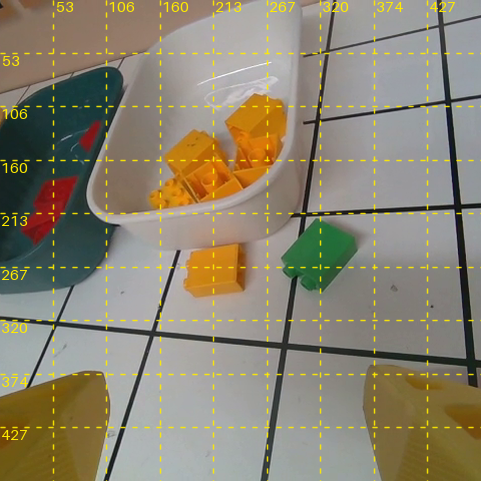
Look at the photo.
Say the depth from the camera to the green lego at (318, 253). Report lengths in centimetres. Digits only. 25.4
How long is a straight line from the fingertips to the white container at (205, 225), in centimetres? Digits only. 18.0
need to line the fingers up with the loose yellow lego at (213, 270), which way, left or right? left
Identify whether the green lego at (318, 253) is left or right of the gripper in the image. right
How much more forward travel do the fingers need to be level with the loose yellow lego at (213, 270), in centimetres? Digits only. 17.3
